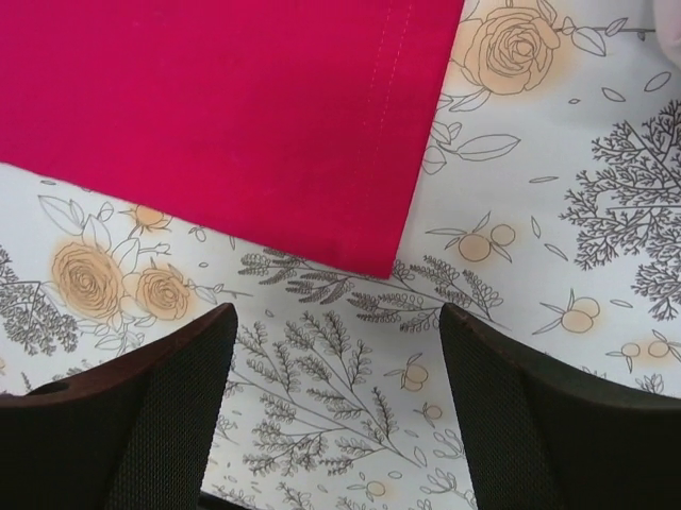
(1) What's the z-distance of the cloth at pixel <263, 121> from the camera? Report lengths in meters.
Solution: Around 0.157 metres
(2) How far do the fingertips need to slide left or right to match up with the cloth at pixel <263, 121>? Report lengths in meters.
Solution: 0.028 metres left
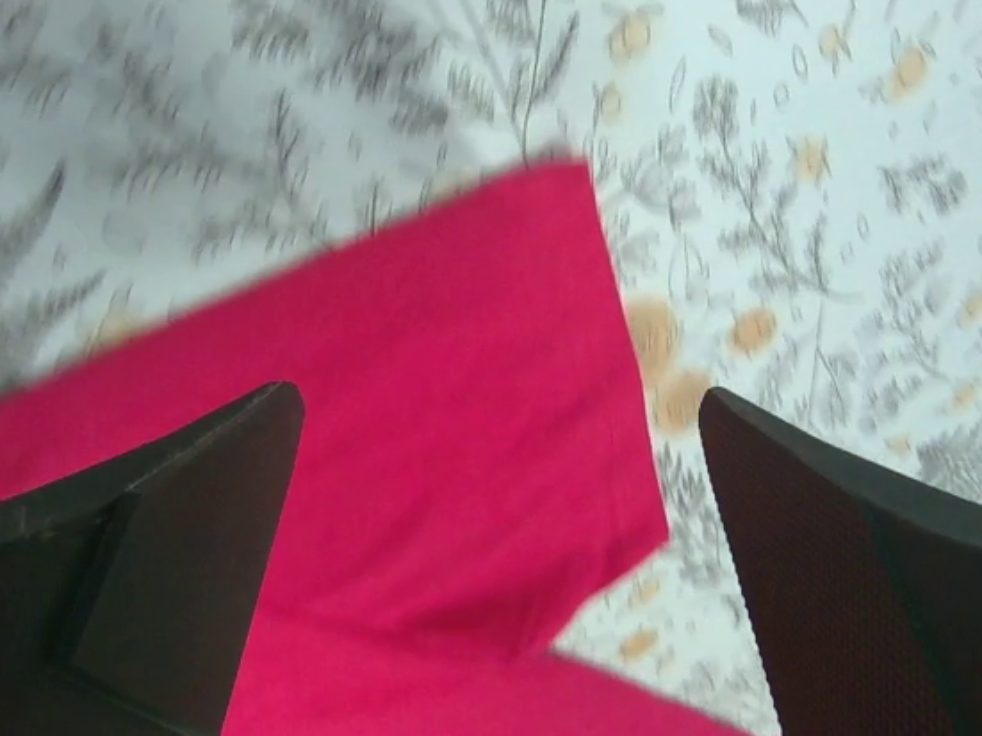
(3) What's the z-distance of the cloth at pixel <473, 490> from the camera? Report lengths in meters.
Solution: Around 0.249 metres
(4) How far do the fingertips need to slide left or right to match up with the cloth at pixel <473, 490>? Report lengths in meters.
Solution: 0.009 metres left
